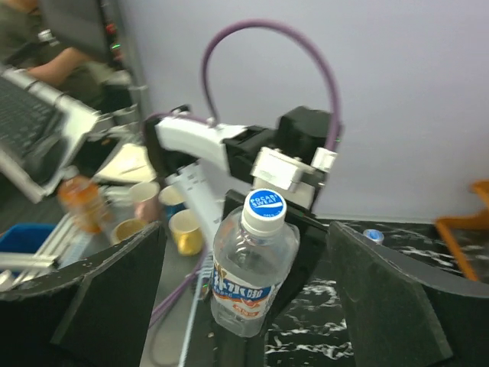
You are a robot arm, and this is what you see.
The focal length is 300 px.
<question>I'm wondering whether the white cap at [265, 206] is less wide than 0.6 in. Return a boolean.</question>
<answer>false</answer>
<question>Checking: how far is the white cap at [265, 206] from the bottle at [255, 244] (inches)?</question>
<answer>1.1</answer>
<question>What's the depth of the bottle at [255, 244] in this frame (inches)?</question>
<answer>8.3</answer>
